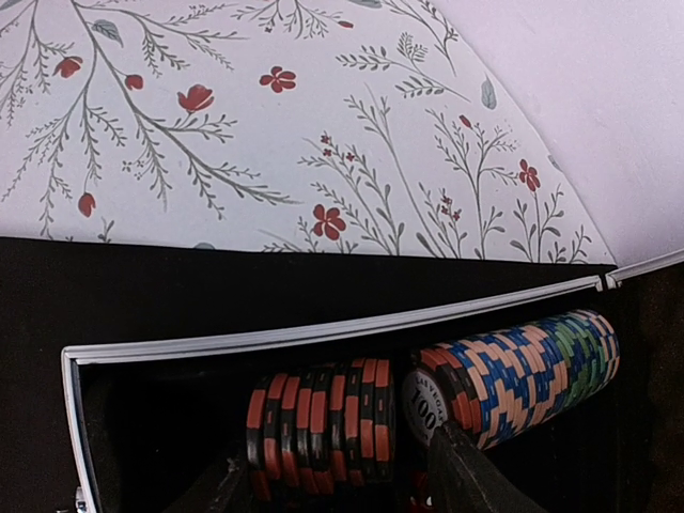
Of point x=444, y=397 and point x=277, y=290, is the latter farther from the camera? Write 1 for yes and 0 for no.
1
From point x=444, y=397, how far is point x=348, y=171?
9.9 cm
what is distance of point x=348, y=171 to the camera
15.3 cm
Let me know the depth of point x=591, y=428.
12.7 cm
